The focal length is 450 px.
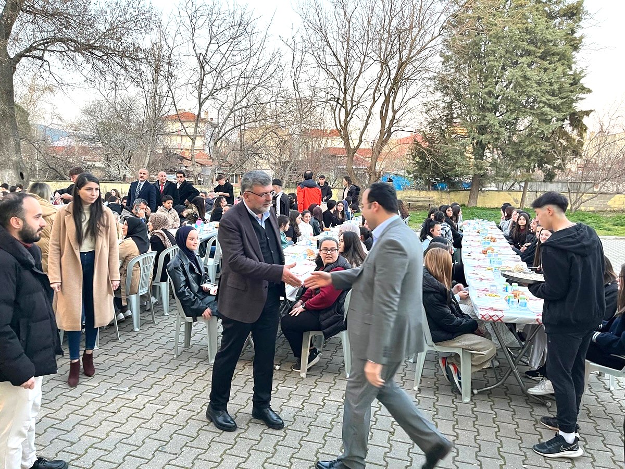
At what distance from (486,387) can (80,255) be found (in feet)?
12.7

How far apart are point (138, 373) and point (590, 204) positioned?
28.7 meters

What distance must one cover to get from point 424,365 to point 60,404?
3.44 metres

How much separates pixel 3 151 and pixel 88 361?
12.0 metres

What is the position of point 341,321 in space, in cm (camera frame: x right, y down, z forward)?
(28, 84, 432)

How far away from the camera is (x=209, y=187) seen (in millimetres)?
20547

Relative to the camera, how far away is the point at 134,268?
17.9 ft

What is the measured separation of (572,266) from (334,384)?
2.33m

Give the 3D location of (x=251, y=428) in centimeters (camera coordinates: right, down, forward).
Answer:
(-46, 147, 340)

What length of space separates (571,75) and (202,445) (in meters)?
29.5

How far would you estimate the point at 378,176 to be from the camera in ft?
77.0

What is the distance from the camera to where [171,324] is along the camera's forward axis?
19.1 feet

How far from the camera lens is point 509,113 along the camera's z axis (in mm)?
25953

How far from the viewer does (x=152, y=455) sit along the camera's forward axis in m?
3.01

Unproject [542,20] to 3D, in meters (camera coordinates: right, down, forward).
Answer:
(13.02, -12.11, 25.22)

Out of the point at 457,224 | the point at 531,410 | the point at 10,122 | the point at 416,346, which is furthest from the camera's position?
the point at 10,122

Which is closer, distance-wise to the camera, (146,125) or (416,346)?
(416,346)

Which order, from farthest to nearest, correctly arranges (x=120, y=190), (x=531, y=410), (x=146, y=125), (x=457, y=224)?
1. (x=120, y=190)
2. (x=146, y=125)
3. (x=457, y=224)
4. (x=531, y=410)

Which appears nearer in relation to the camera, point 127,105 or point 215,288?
point 215,288

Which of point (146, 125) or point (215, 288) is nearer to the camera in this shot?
point (215, 288)

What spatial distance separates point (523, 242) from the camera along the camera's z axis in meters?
8.94

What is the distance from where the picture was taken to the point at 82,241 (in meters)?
3.97

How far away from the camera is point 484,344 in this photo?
12.8 feet
